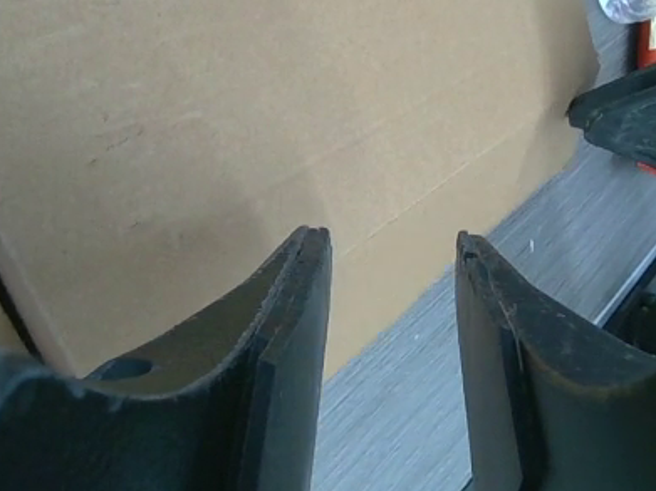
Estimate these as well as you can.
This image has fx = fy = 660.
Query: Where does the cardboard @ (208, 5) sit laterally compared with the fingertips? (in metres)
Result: left 0.046 metres
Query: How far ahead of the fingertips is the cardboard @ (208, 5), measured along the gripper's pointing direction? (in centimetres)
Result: around 5.6 centimetres
